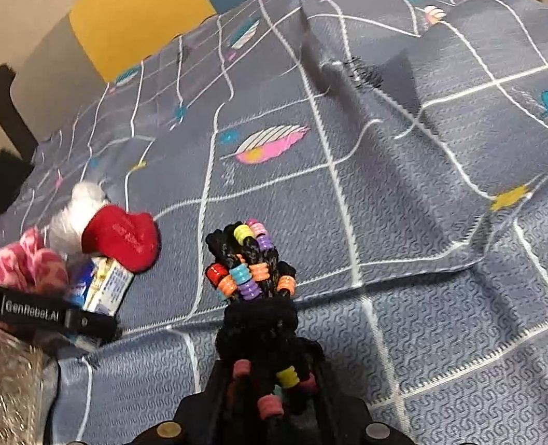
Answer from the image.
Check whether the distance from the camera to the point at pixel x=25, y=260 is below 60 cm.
Yes
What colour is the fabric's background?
Greyish blue
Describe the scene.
A bundle of black braided strands with colourful beads is at the bottom centre, over a wrinkled, patterned fabric. To the left are a red and white fuzzy item, a small box or packet and something pink. A yellow area is visible at the top behind the fabric.
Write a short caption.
Beaded black braids on patterned fabric
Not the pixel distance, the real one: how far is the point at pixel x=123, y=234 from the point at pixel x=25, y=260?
14.6 cm
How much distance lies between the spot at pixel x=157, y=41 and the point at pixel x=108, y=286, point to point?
77.8 cm
